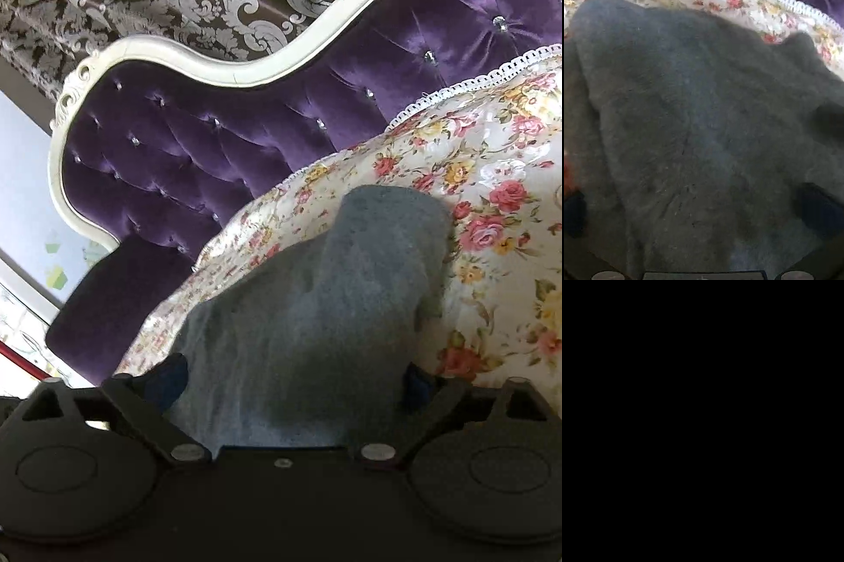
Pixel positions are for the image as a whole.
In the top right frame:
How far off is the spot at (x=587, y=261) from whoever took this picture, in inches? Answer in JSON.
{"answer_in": 2.8}
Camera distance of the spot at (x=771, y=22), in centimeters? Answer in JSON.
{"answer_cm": 34.9}
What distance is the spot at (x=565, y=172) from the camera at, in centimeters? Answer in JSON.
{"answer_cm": 13.9}
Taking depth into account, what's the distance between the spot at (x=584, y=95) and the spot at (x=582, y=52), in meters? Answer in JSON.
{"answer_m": 0.023}
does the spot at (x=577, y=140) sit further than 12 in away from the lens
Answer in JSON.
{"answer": false}
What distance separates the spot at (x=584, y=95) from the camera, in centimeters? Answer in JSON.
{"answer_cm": 15.4}
